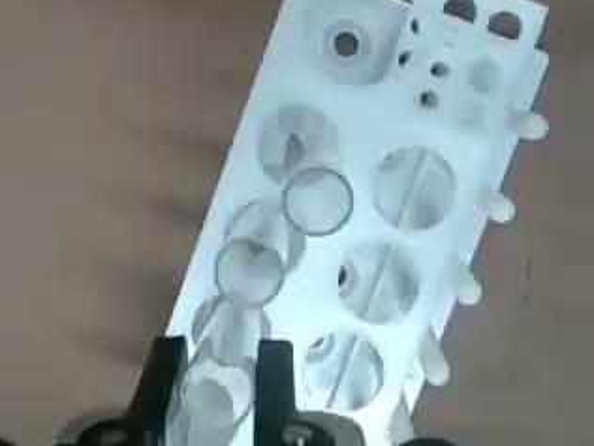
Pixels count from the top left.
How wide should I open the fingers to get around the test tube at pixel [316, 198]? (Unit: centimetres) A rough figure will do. 2 cm
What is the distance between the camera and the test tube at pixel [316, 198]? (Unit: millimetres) 184 mm
